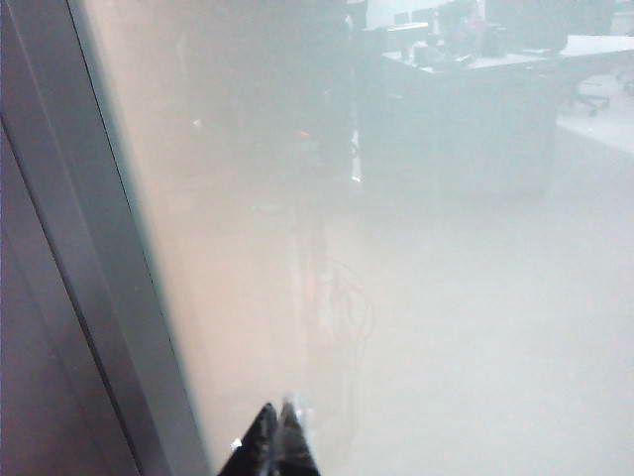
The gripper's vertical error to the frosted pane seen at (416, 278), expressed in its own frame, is 11.7 cm down.
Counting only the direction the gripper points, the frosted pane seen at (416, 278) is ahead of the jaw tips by 20.5 cm.
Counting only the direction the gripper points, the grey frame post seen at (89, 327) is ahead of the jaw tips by 19.2 cm.
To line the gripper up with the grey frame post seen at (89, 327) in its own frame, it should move 17.2 cm to the left and 15.7 cm down.
